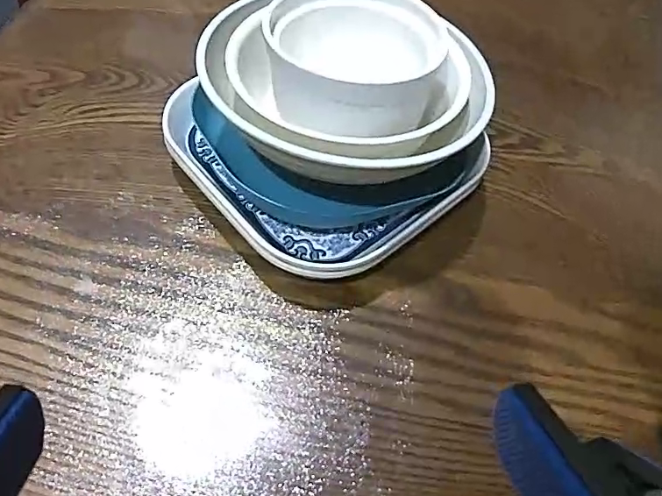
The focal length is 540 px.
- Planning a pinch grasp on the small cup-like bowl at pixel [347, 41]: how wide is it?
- Around 7.1 centimetres
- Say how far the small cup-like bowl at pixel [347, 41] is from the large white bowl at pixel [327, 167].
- Around 6.9 centimetres
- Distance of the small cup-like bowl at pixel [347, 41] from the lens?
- Around 24.0 centimetres
